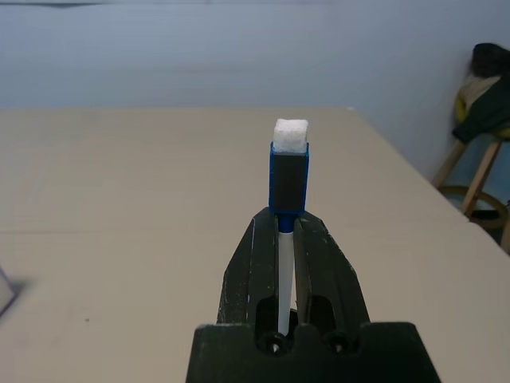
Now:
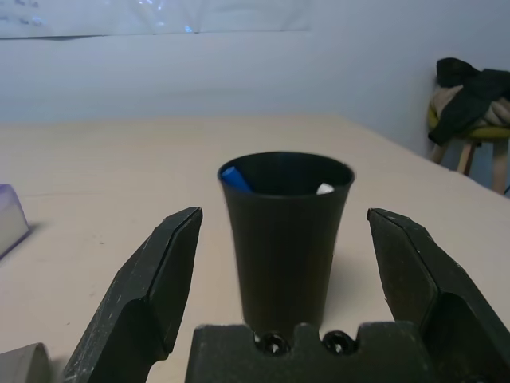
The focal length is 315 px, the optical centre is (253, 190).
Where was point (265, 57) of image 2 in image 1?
[283, 33]
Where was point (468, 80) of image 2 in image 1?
[506, 72]
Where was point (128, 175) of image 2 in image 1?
[124, 205]
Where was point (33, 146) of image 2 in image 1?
[32, 146]
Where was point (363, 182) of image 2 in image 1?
[371, 235]
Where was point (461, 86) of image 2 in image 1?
[498, 78]
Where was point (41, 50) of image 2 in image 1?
[42, 18]
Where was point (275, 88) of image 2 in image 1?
[291, 68]
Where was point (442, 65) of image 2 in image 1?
[480, 51]
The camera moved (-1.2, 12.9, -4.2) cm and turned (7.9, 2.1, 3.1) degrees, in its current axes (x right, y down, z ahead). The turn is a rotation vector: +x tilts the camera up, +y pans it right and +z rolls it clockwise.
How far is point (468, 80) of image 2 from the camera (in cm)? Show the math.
Match in image 1: (506, 72)
Lens distortion: small
With the camera's turn undone = (506, 72) rotated by (-7.9, -2.1, -3.1) degrees = (472, 110)
Disparity in y = 110 − 80 = 30 px
Pixels from centre = 110 − 190 = -80 px
Depth = (focal length × move down − pixels from centre × move ahead) / disparity = (315 × 12.9 − (-80) × (-4.2)) / 30 = (4063.5 − 336) / 30 = 3727.5 / 30 = 124.2 cm
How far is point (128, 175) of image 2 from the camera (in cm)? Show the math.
Match in image 1: (124, 205)
Lens distortion: small
With the camera's turn undone = (124, 205) rotated by (-7.9, -2.1, -3.1) degrees = (110, 257)
Disparity in y = 257 − 175 = 82 px
Pixels from centre = 257 − 190 = 67 px
Depth = (focal length × move down − pixels from centre × move ahead) / disparity = (315 × 12.9 − 67 × (-4.2)) / 82 = (4063.5 − (-281.4)) / 82 = 4344.9 / 82 = 53.0 cm
